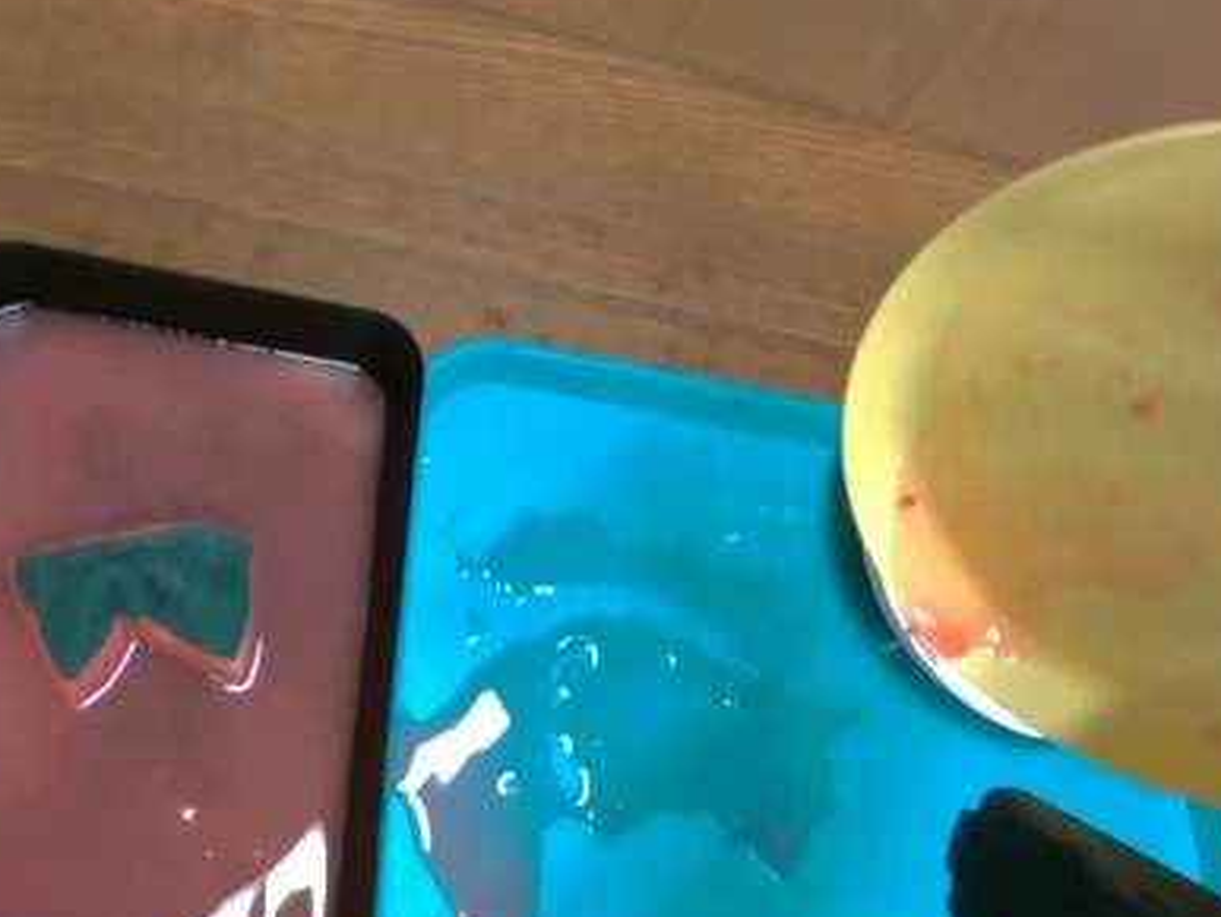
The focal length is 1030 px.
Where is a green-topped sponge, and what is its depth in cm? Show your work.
Pixel: (134, 589)
Edge pixels: (30, 629), (252, 598)
Size in the image = √((252 - 30)² + (629 - 598)²) = 224 px
Physical size ≈ 8.2 cm
Distance from the camera = focal length · physical size / size in the image = 1030 · 8.2 / 224 = 37.7 cm
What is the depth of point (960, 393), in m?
0.30
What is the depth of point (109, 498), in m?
0.41
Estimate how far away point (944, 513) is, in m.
0.33
